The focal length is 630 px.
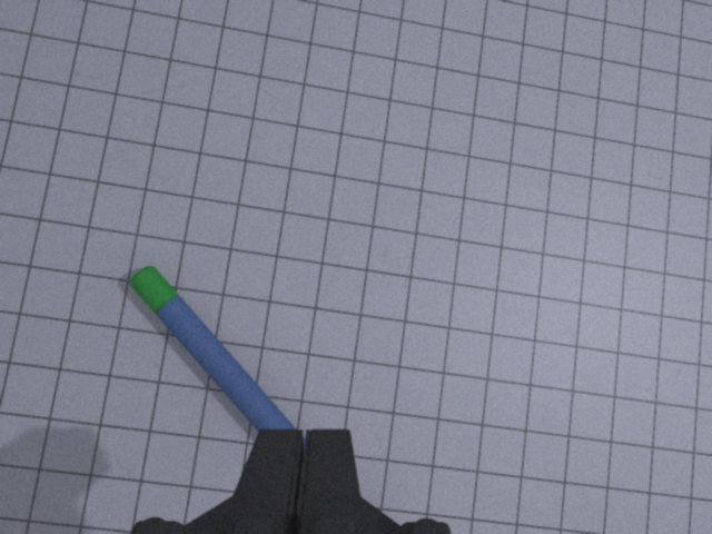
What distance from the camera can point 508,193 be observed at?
23.9 cm

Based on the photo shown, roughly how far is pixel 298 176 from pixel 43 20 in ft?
0.350

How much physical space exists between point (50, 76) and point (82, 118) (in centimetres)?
1.9

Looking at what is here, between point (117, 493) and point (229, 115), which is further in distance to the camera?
point (229, 115)

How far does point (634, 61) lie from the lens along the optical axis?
0.828ft

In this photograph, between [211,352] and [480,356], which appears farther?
[480,356]

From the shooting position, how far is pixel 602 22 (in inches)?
9.95

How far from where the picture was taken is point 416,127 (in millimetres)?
238

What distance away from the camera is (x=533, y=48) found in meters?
0.248

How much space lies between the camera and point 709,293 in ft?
0.799

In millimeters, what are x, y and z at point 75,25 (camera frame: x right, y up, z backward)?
(-101, 87, -227)

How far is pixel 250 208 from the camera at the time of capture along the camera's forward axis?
22.6cm

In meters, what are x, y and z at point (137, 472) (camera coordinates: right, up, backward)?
(-0.073, -0.069, -0.210)

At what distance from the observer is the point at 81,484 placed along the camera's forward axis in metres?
0.208

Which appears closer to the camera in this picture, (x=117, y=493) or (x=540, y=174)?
(x=117, y=493)

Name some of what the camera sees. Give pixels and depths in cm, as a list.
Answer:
- pen (207, 350): 20.8 cm

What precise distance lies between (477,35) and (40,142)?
16.7 cm

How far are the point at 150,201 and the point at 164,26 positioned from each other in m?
0.066
